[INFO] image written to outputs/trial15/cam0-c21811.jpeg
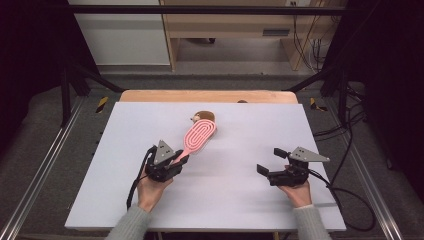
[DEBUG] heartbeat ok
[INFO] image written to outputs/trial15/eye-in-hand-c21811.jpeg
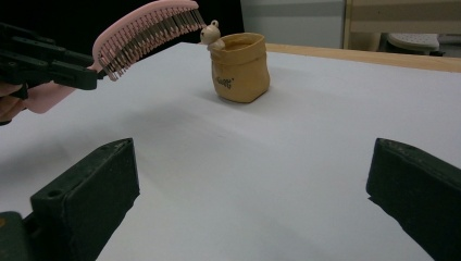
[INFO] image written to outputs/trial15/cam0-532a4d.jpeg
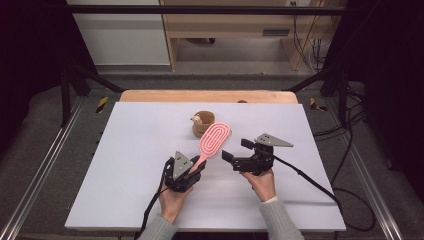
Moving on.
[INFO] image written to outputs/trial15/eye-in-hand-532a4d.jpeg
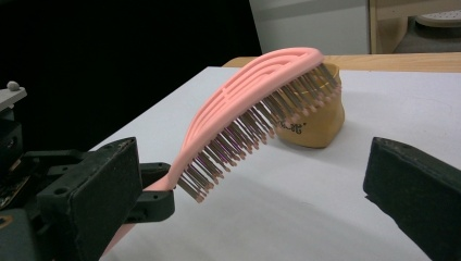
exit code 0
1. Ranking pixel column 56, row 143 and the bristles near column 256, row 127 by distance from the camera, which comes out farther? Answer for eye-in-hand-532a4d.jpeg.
Pixel column 56, row 143
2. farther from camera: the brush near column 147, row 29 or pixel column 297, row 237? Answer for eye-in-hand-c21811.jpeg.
The brush near column 147, row 29
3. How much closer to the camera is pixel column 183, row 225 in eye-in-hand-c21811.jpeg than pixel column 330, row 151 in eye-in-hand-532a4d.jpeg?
65 mm
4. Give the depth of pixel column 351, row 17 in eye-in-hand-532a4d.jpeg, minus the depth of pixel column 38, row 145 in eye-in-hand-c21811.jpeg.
902 mm
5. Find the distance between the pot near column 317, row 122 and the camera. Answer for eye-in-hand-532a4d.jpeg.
246 mm
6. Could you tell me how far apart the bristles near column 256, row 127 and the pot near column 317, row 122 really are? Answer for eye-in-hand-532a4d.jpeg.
135 mm
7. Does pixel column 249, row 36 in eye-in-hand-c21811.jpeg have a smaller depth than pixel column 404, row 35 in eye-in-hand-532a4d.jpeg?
Yes
